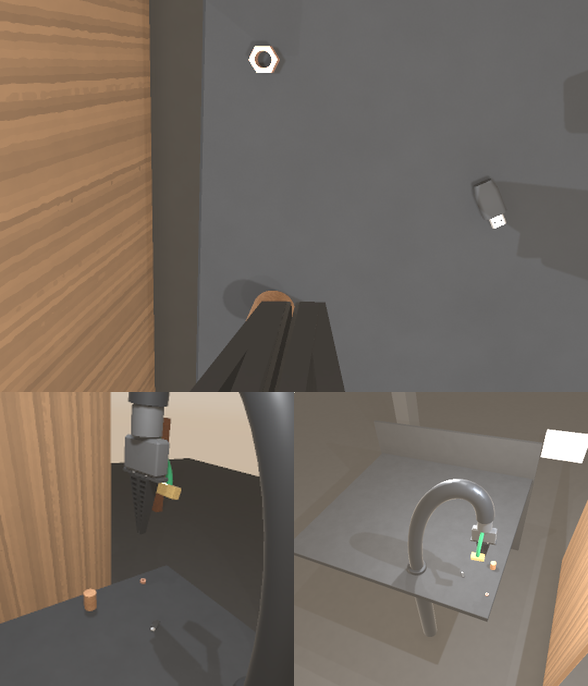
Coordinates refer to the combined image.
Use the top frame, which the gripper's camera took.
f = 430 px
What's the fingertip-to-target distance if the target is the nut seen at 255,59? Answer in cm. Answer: About 17.3 cm.
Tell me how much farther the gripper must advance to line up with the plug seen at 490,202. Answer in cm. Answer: About 15.9 cm.
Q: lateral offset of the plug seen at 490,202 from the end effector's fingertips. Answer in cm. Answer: Right: 8.7 cm.
